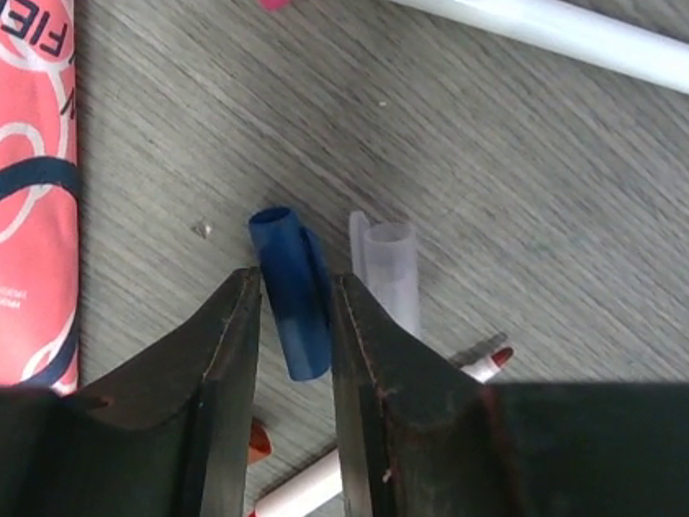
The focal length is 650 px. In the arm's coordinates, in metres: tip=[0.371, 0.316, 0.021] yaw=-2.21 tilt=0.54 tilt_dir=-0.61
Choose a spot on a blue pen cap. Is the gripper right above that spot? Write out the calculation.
Blue pen cap: pixel (287, 247)
Spot straight below the gripper: (292, 282)
Gap right in the image ≈ -0.001 m
Gap up in the image ≈ 0.010 m
Image right, in the arm's axes = (cos(yaw), sin(yaw)) = (cos(-2.21), sin(-2.21)) = (-0.597, -0.803)
Image up, in the arm's axes = (-sin(yaw), cos(yaw)) = (0.803, -0.597)
Move = gap right · image right + gap up · image up = -0.001 · (-0.597, -0.803) + 0.010 · (0.803, -0.597) = (0.009, -0.005) m
Goal = tip + move = (0.371, 0.316) + (0.009, -0.005) = (0.380, 0.311) m
Length of the move = √(0.009² + (-0.005)²) = 0.010 m
Lined up (within 0.02 m)? 0.010 < 0.02, so yes
